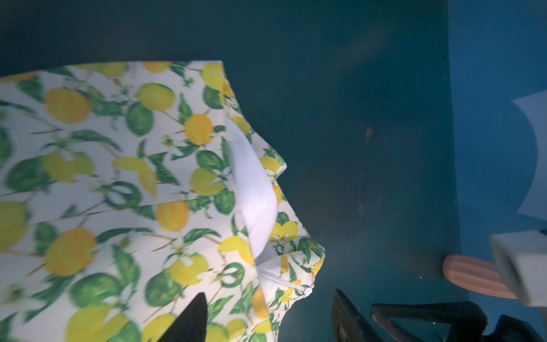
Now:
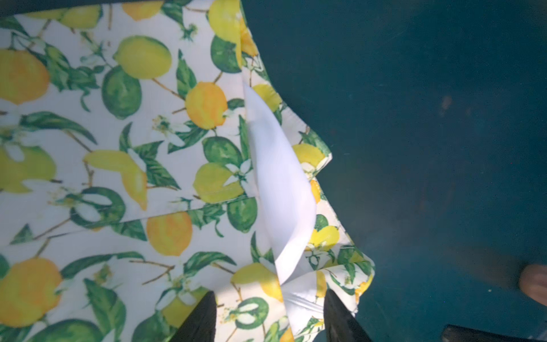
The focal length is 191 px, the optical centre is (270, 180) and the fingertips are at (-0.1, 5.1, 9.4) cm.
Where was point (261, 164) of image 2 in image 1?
[237, 169]
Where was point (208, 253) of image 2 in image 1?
[201, 229]
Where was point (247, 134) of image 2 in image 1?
[227, 149]
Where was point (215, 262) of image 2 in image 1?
[206, 235]
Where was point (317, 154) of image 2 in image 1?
[276, 163]
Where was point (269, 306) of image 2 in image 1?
[245, 270]
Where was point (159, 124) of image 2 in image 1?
[165, 140]
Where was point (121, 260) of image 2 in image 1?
[137, 233]
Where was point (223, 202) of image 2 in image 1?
[211, 195]
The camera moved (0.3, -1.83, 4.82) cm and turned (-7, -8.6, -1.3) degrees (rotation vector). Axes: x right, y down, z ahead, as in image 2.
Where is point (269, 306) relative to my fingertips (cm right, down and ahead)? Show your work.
Same point in image 1: (245, 270)
Lens distortion: small
Without the rotation = (245, 270) rotated by (7, 8.6, 1.3) degrees = (273, 242)
Parallax in y = 242 - 306 = -64 px
Pixels from centre = 242 - 180 = 62 px
Depth = (focal length · move down - pixels from centre · move ahead) / parallax = (191 · (-1.83) - 62 · 4.82) / (-64) = (-349.53 - 298.84) / (-64) = -648.37 / (-64) = 10.1 cm
Right of the camera ≈ -0.1 cm
Down from the camera ≈ 6.2 cm
From the fingertips = (right, down, depth) - fingertips = (-0.1, 6.2, 10.1) - (-0.1, 5.1, 9.4) = (0.0, 1.1, 0.7) cm
Is that point where the fingertips would close? maybe
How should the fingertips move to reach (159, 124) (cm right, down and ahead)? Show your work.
Same point in image 1: (165, 140)
Lens distortion: small
Without the rotation = (165, 140) rotated by (7, 8.6, 1.3) degrees = (198, 116)
Parallax in x = 198 - 159 = 39 px
Pixels from centre = 198 - 270 = -72 px
Depth = (focal length · move right - pixels from centre · move ahead) / parallax = (191 · 0.3 - (-72) · 4.82) / 39 = (57.3 - (-347.04)) / 39 = 404.34 / 39 = 10.4 cm
Right of the camera ≈ -6.1 cm
Down from the camera ≈ -2.8 cm
From the fingertips = (right, down, depth) - fingertips = (-6.1, -2.8, 10.4) - (-0.1, 5.1, 9.4) = (-6.0, -7.9, 1.0) cm
Is that point where the fingertips would close? no
